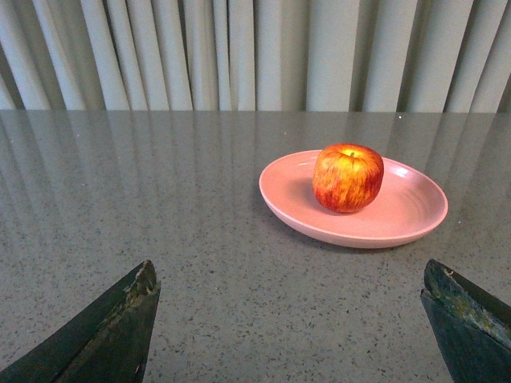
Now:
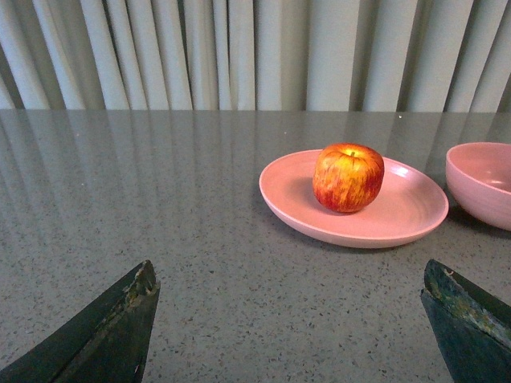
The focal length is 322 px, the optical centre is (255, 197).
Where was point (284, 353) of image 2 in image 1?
[283, 353]
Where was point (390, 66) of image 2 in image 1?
[390, 66]
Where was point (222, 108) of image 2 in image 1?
[222, 109]
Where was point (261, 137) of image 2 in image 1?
[261, 138]
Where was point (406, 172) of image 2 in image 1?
[405, 172]
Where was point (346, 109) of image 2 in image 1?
[346, 110]
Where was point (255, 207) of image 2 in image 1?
[255, 207]
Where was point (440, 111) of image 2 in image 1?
[440, 111]
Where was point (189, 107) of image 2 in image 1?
[189, 108]
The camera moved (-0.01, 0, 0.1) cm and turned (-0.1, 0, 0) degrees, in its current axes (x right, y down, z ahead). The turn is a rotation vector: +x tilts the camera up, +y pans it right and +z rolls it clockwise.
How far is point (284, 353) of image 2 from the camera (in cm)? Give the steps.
Same point in image 1: (283, 353)
Lens distortion: small
Corrected for the turn = (283, 353) rotated by (0.1, 0, 0) degrees = (283, 352)
Shift in x = 283 − 284 = -1 px, too small to triangulate
Depth ≈ 20.0 cm
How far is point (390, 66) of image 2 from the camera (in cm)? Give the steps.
Same point in image 1: (390, 66)
Lens distortion: small
Corrected for the turn = (390, 66) rotated by (0.1, 0, 0) degrees = (390, 65)
Shift in y = 65 − 66 = -1 px, too small to triangulate
Depth ≈ 66.6 cm
